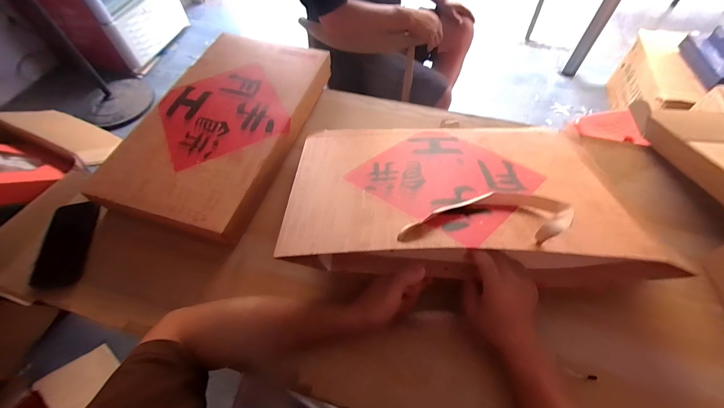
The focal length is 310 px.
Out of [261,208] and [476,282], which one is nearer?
[476,282]

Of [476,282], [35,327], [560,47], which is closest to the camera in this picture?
[476,282]

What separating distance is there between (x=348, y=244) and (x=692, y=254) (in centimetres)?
54.3

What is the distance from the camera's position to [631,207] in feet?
1.741

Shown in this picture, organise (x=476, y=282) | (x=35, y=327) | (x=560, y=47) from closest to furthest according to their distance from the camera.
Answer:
(x=476, y=282)
(x=35, y=327)
(x=560, y=47)

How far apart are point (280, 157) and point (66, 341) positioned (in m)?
1.160

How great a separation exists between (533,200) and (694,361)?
318 mm

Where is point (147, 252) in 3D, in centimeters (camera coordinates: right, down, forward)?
(-39.7, 8.9, 57.3)

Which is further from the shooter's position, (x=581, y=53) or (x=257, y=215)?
(x=581, y=53)

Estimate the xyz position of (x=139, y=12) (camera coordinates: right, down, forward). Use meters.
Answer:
(-1.426, -1.223, 1.982)

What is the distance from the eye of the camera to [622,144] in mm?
627

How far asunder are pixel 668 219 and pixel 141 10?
2.740m

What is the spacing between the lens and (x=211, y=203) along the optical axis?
0.518m

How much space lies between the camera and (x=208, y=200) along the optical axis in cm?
52.0

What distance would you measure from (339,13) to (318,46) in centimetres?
23.0

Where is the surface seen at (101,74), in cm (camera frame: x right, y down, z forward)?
(-159.7, -79.2, 189.9)

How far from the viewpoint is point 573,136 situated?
0.625 metres

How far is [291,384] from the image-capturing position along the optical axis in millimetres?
424

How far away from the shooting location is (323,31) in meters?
0.958

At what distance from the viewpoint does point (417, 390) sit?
424 mm

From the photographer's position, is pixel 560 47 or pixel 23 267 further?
pixel 560 47

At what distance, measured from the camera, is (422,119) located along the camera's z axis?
27.11 inches

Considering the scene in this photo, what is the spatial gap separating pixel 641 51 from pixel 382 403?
2117 mm
